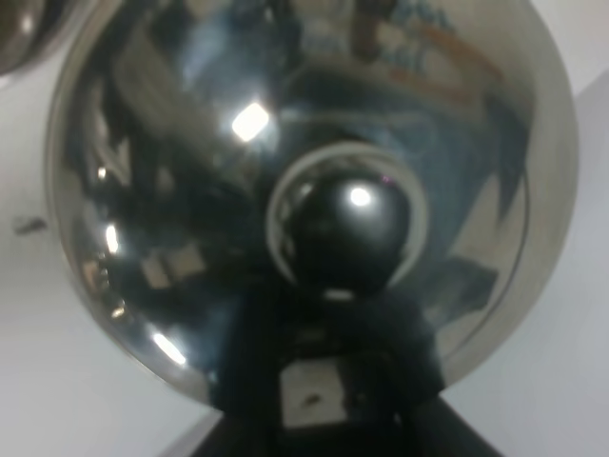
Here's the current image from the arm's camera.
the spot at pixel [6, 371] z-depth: 27.7 cm.
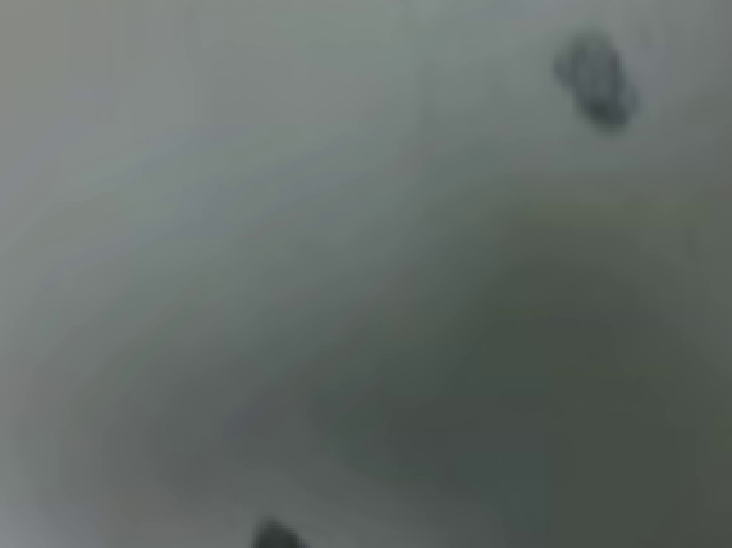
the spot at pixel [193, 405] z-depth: 18.7 cm.
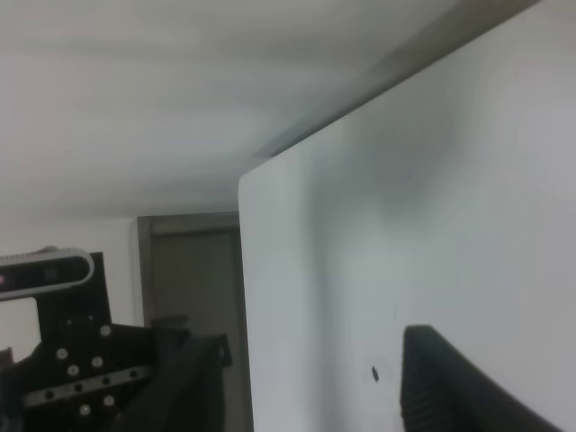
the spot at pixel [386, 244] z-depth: 40.2 cm.
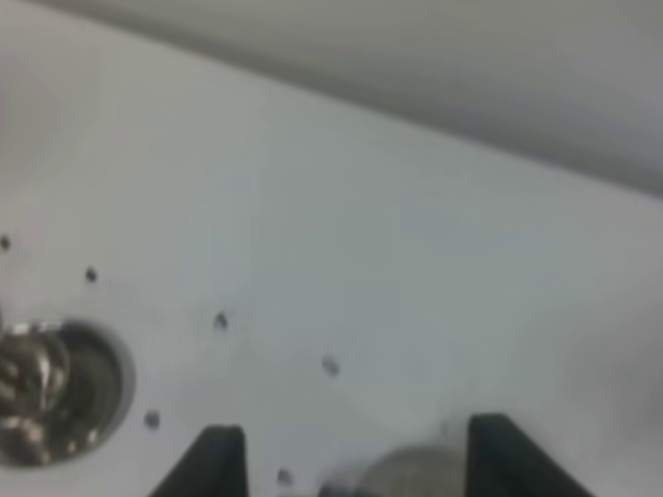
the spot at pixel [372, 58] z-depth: 57.6 cm.
